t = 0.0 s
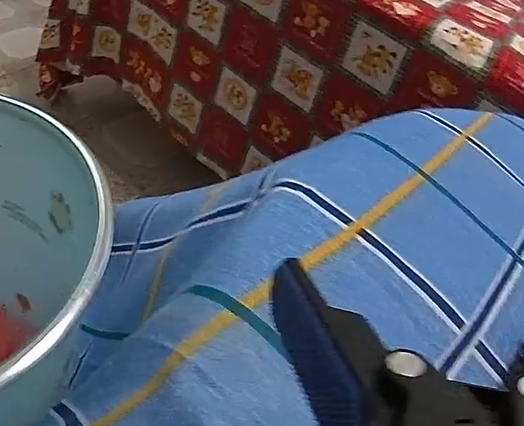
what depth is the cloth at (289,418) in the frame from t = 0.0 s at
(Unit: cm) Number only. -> 16.2
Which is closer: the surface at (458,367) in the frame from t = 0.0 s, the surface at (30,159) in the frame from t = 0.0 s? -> surface at (458,367) in the frame from t = 0.0 s
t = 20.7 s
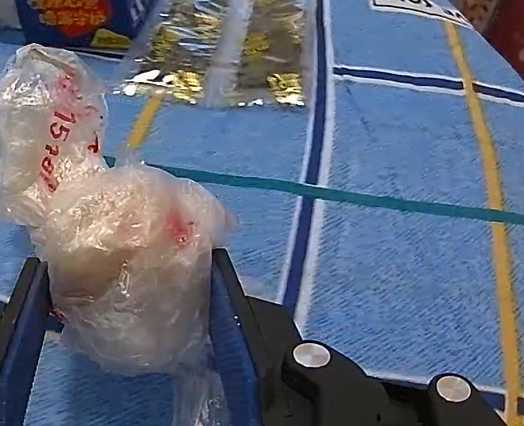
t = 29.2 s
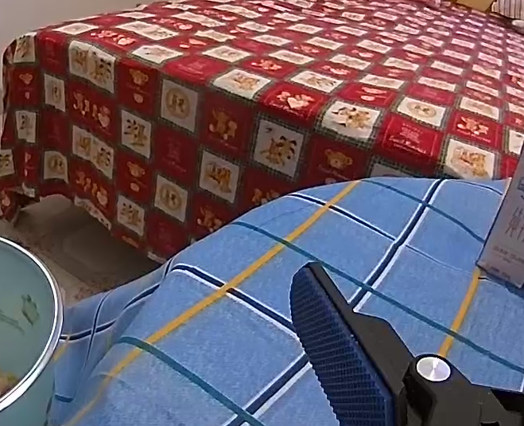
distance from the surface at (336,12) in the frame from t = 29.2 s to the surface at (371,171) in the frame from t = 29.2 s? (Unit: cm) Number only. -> 101.2
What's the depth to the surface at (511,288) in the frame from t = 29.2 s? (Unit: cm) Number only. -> 41.5
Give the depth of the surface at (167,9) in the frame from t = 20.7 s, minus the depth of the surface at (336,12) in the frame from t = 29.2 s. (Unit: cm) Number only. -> -126.1
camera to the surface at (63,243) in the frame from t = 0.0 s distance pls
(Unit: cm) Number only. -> 28.8
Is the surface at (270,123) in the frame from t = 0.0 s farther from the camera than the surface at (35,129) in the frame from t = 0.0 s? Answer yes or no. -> yes
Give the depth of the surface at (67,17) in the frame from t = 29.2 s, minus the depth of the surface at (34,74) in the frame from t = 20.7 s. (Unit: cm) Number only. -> 187.4
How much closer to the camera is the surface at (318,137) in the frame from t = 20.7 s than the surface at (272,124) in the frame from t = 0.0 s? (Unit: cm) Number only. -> 57.6
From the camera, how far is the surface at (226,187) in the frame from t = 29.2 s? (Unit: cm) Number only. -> 85.6
